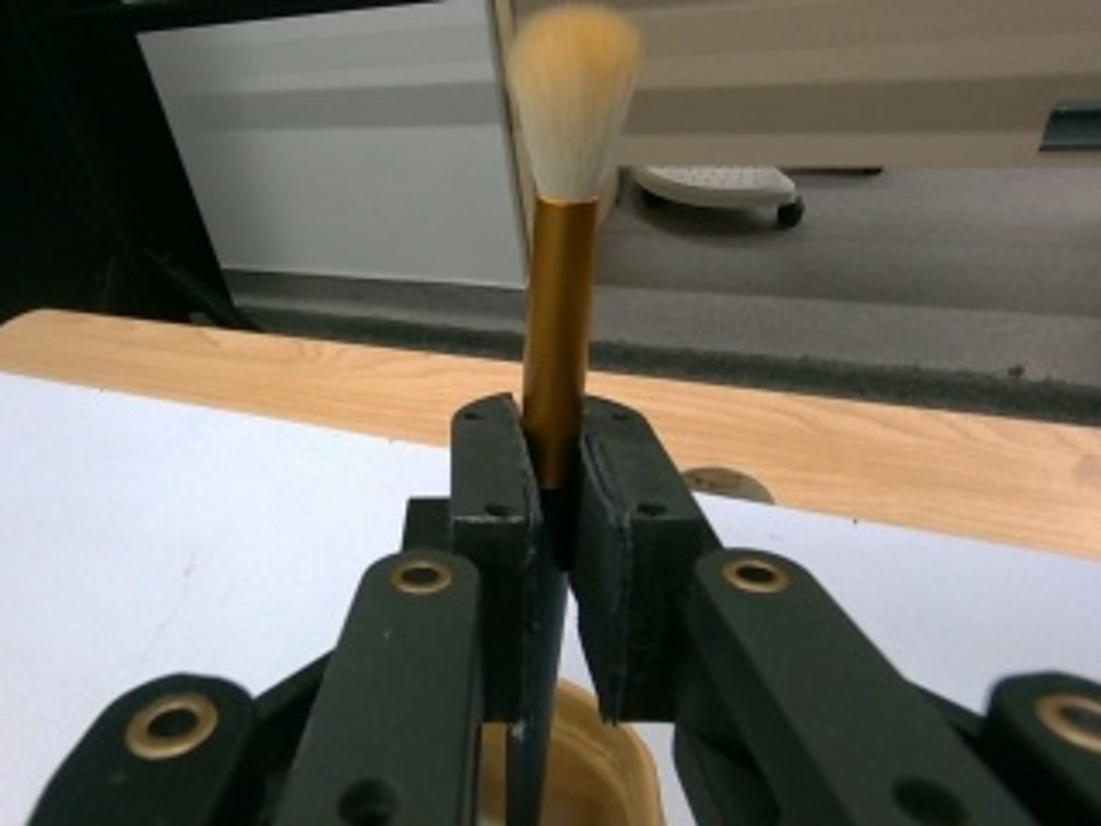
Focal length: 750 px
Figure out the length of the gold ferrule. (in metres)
0.04 m
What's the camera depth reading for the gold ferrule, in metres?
0.09 m
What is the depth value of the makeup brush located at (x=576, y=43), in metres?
0.08 m
